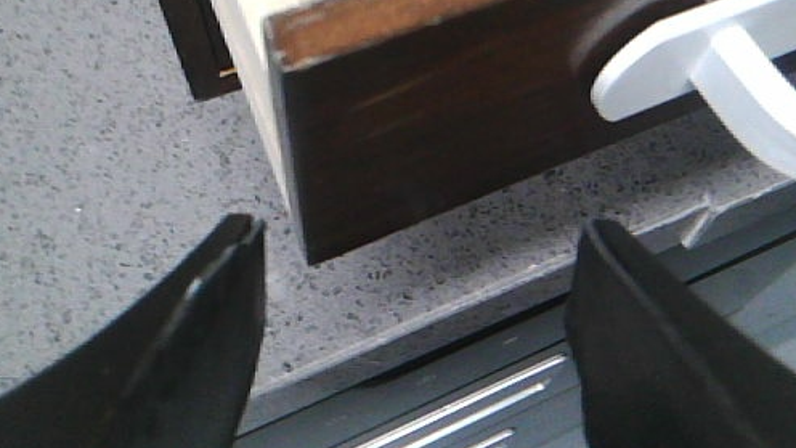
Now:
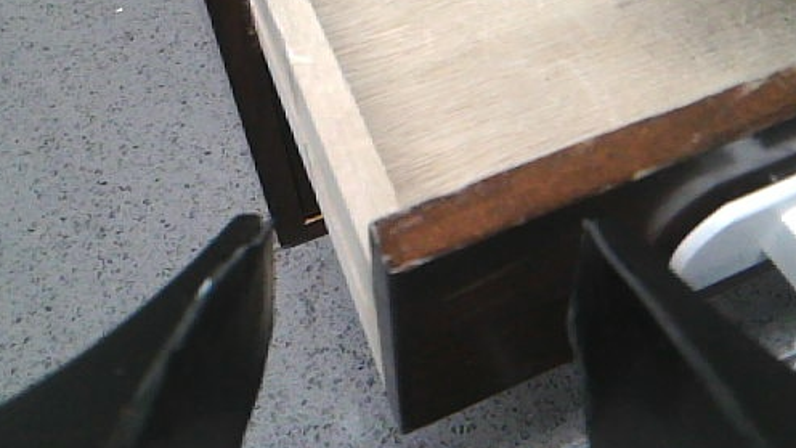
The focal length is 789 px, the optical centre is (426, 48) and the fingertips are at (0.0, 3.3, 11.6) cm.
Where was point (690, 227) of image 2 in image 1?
[616, 48]
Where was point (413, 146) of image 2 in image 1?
out of view
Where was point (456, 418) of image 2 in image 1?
[372, 262]
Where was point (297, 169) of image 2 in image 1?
[207, 12]
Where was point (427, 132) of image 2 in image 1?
out of view
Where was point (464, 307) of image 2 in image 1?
[367, 120]
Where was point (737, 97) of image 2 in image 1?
out of view
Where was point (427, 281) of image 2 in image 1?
[328, 88]
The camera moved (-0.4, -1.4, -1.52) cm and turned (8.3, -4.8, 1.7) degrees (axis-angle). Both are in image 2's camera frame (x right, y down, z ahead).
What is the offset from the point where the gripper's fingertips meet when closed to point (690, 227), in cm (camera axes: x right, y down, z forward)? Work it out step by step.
In image 1: (616, 48)
Lens distortion: small
With the camera's turn undone = (616, 48) rotated by (-8.3, 4.8, -1.7) degrees = (692, 158)
Shift in y = 158 - 227 = -69 px
Pixels from centre = 158 - 48 = 110 px
Depth = (focal length * move down - pixels from centre * move ahead) / shift = (789 * (-1.4) - 110 * (-1.52)) / (-69) = (-1104.6 - (-167.2)) / (-69) = -937.4 / (-69) = 13.6 cm
Right of the camera = (x - centre x) * depth / focal length = (690 - 426) * 13.6 / 789 = 4.6 cm
Down from the camera = (y - centre y) * depth / focal length = (227 - 48) * 13.6 / 789 = 3.1 cm
From the fingertips = (right, down, depth) - fingertips = (4.6, 3.1, 13.6) - (0.0, 3.3, 11.6) = (4.6, -0.2, 2.0) cm
Between the fingers? no
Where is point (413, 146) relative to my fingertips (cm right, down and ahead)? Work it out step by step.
In image 1: out of view, so can't triangulate
Estimated depth ≈ 21.4 cm
Right of the camera = (x - centre x) * depth / focal length = (413 - 426) * 21.4 / 789 = -0.4 cm
Down from the camera = (y - centre y) * depth / focal length = (146 - 48) * 21.4 / 789 = 2.7 cm
From the fingertips = (right, down, depth) - fingertips = (-0.4, 2.7, 21.4) - (0.0, 3.3, 11.6) = (-0.4, -0.6, 9.8) cm
Between the fingers? no
